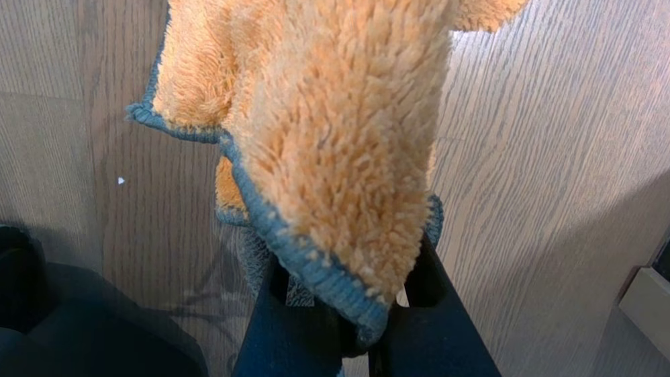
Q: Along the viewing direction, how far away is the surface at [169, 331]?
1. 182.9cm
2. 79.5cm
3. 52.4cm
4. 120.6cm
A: 3. 52.4cm
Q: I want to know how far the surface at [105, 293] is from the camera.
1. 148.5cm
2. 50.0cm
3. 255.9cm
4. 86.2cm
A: 2. 50.0cm
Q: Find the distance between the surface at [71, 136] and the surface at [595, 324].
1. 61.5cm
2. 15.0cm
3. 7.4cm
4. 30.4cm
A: 1. 61.5cm
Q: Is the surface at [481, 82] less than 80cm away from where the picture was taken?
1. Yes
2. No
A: 1. Yes
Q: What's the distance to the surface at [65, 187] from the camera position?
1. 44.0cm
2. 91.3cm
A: 1. 44.0cm
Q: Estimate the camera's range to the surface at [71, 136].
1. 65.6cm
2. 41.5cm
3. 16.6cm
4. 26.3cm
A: 2. 41.5cm
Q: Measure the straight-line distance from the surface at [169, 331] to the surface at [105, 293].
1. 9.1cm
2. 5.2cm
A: 1. 9.1cm
